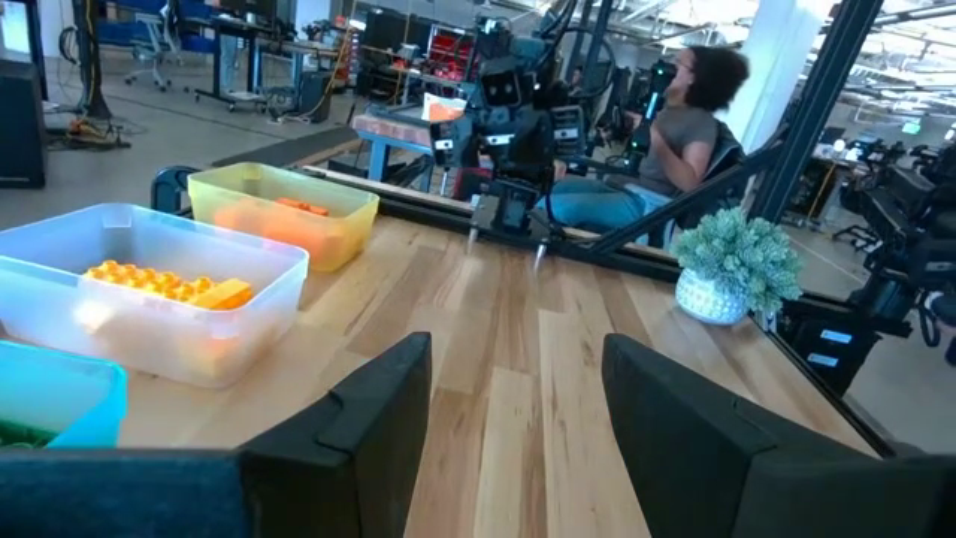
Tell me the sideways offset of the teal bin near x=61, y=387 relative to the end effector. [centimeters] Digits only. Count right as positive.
-22.2
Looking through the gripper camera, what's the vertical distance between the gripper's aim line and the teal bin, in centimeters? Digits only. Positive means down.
+8.1
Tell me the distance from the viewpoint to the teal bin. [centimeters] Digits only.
24.1
